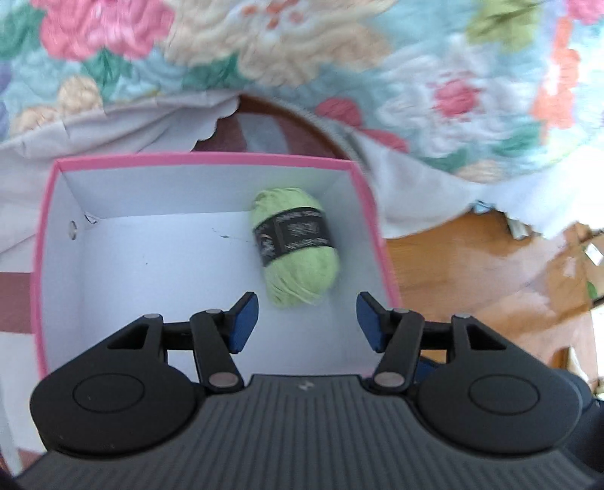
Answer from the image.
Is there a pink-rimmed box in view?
yes
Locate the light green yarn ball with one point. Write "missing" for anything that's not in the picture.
(298, 248)
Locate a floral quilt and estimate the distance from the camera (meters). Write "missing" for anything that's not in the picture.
(339, 68), 0.186 m
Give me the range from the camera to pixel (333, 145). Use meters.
0.280 m
